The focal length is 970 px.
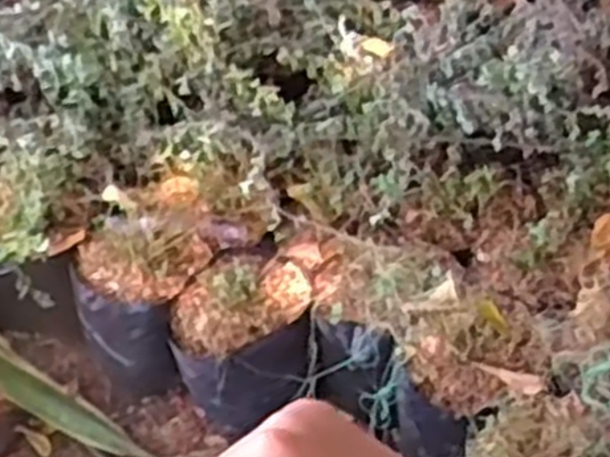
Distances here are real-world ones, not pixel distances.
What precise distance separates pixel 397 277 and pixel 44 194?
400 mm

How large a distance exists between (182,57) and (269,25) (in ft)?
0.391

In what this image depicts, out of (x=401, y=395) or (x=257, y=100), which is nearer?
(x=401, y=395)

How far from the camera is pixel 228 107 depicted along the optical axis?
1.163 m

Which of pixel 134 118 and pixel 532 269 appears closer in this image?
pixel 532 269

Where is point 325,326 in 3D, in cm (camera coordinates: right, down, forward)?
(2.2, 10.2, 101.4)

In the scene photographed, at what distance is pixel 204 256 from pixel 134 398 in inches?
7.32

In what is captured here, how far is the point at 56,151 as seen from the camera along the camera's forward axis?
1.091 metres

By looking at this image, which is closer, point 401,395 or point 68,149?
point 401,395

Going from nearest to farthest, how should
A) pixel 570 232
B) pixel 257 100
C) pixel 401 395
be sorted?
1. pixel 401 395
2. pixel 570 232
3. pixel 257 100

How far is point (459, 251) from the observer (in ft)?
3.490

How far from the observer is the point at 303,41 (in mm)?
1236

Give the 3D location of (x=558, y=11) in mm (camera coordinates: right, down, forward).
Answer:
(298, -255, 1128)

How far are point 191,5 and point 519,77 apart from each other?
38.5cm

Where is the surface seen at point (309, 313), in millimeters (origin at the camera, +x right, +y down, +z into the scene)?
(5, 89, 1024)

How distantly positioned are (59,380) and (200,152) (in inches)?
12.31

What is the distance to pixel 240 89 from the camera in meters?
1.158

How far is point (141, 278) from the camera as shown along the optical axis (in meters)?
1.059

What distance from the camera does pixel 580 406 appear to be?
0.843 m

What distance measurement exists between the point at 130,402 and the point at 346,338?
287 millimetres

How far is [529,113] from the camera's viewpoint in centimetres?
109.4

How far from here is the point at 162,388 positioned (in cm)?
112.4

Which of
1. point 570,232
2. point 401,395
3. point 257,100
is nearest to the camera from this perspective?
point 401,395
